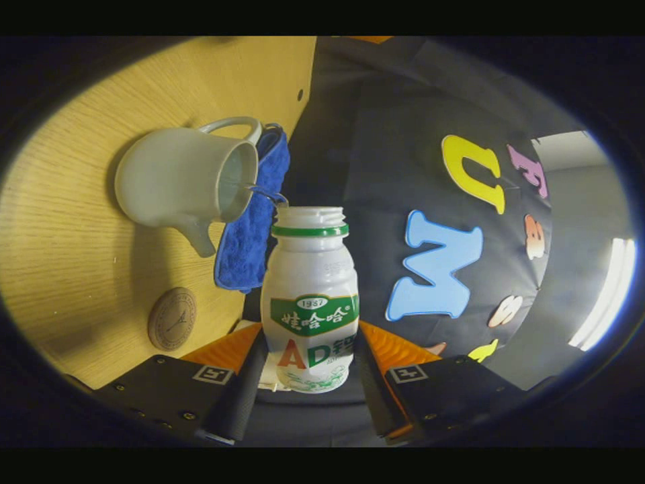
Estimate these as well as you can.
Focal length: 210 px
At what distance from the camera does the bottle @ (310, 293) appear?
9.7 centimeters
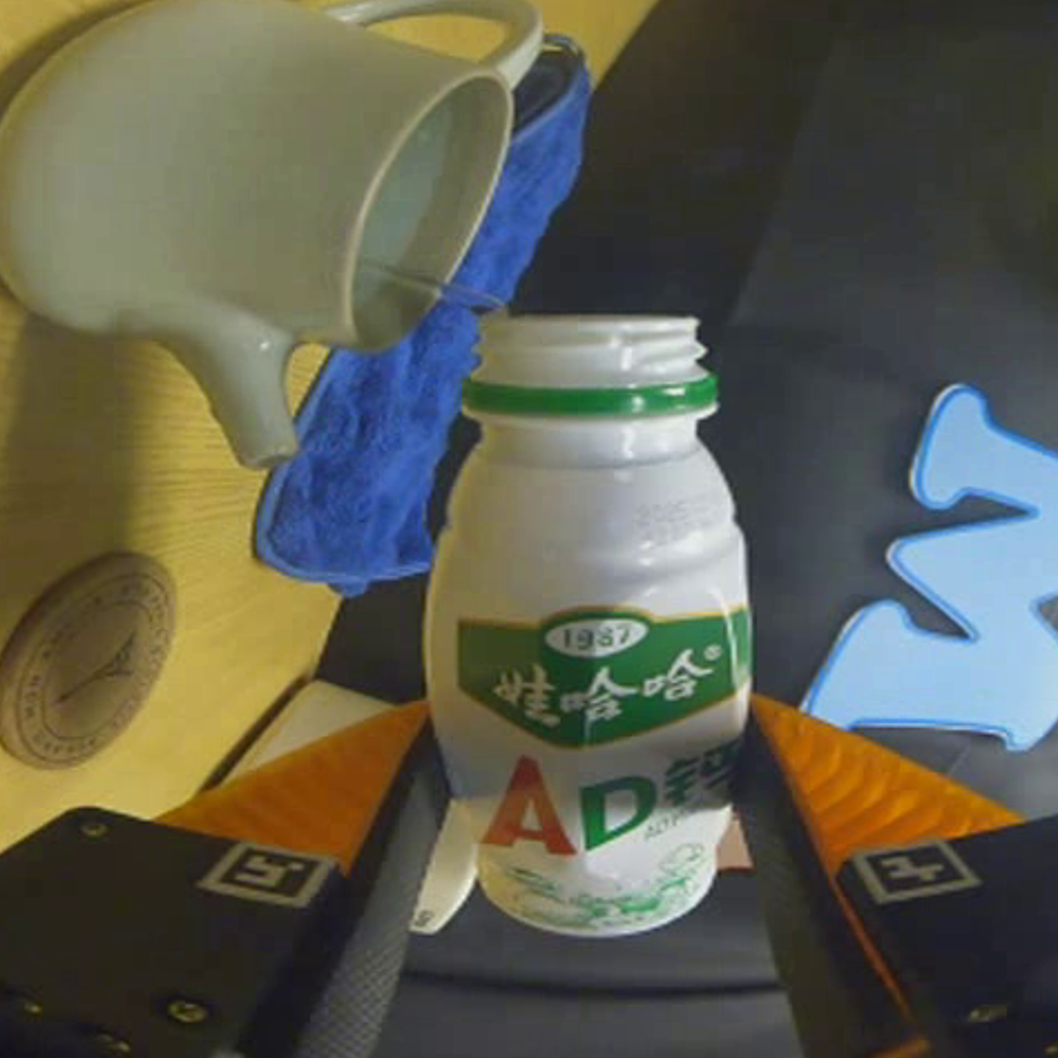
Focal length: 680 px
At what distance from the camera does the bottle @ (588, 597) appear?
9.7 centimeters
